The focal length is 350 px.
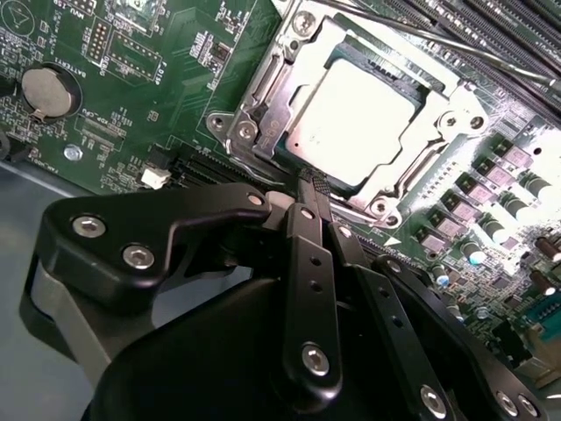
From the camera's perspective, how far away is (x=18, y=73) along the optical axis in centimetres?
14.3

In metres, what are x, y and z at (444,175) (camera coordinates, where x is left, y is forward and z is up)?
(-0.075, 0.157, 0.015)

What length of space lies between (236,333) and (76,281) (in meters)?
0.03

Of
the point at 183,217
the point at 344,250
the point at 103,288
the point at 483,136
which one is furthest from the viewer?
the point at 483,136

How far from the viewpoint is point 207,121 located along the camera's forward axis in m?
0.15

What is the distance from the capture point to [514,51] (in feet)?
0.42

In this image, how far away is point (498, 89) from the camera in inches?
5.44

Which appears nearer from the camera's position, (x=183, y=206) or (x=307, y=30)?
(x=183, y=206)

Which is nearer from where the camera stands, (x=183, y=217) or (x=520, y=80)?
(x=183, y=217)

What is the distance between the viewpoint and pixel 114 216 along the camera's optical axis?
79 mm

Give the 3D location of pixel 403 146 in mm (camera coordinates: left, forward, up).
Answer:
(-52, 145, 25)

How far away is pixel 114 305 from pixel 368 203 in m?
0.12

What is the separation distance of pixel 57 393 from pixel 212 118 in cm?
22.8

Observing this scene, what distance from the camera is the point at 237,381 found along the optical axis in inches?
2.46

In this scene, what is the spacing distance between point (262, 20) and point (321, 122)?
0.145 ft

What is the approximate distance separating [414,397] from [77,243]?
0.07 meters

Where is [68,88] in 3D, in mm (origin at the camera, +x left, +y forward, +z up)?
(85, 139, 48)

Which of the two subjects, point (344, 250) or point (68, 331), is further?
point (344, 250)

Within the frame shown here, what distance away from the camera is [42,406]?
0.24 metres

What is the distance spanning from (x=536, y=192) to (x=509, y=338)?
0.298 ft

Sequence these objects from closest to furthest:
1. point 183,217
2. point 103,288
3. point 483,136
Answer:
1. point 103,288
2. point 183,217
3. point 483,136

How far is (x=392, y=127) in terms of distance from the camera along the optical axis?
141mm

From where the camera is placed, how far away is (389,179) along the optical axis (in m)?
0.15
